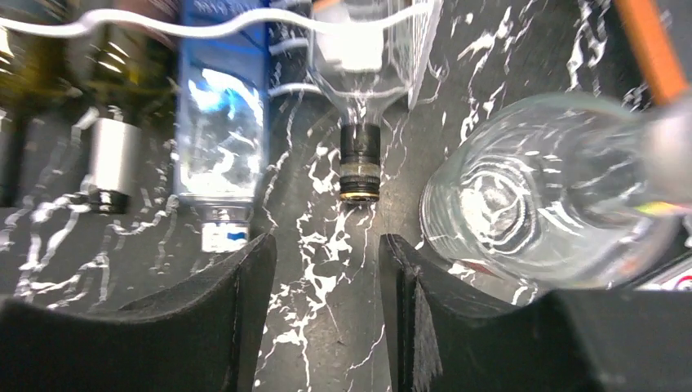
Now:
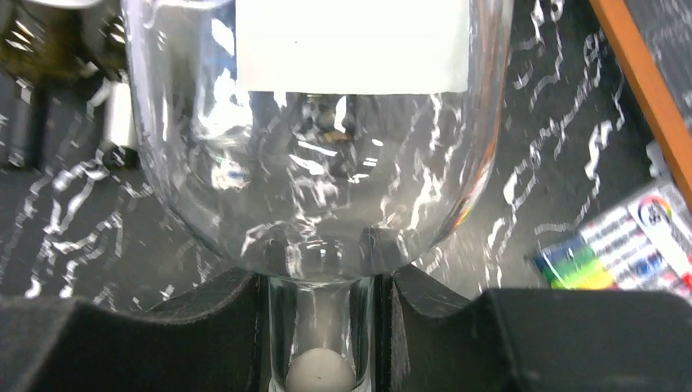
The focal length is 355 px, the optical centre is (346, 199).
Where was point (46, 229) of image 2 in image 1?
[23, 267]
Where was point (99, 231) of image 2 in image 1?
[83, 271]
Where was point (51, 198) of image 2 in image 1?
[30, 232]
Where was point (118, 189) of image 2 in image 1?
[105, 227]
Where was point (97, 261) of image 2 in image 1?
[79, 304]
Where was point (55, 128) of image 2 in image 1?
[36, 152]
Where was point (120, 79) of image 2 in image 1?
[107, 115]
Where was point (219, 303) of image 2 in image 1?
on the gripper
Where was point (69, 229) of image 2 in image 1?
[49, 266]
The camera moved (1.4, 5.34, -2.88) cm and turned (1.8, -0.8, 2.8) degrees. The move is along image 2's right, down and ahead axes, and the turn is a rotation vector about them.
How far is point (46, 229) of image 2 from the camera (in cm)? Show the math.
In image 1: (23, 267)
Lens distortion: small
Without the rotation = (23, 267) rotated by (-1.8, 0.8, -2.8) degrees = (34, 293)
Parallax in y = 293 - 229 = 64 px
Pixels from centre = 293 - 199 = 94 px
Depth = (focal length × move down - pixels from centre × move ahead) / parallax = (355 × 5.34 - 94 × (-2.88)) / 64 = (1895.7 - (-270.72)) / 64 = 2166.42 / 64 = 33.9 cm
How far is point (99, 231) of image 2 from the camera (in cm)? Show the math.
In image 1: (83, 271)
Lens distortion: small
Without the rotation = (83, 271) rotated by (-1.8, 0.8, -2.8) degrees = (93, 295)
Parallax in y = 295 - 231 = 64 px
Pixels from centre = 295 - 199 = 96 px
Depth = (focal length × move down - pixels from centre × move ahead) / parallax = (355 × 5.34 - 96 × (-2.88)) / 64 = (1895.7 - (-276.48)) / 64 = 2172.18 / 64 = 33.9 cm
